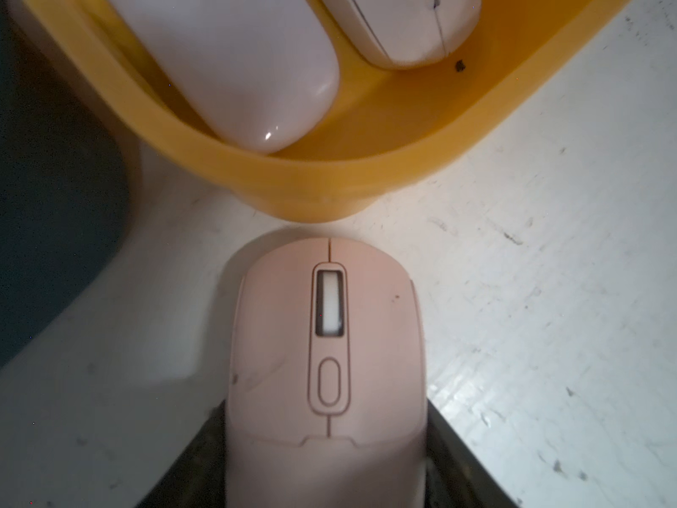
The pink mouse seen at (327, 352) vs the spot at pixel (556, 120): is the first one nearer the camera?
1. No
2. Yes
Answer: 2. Yes
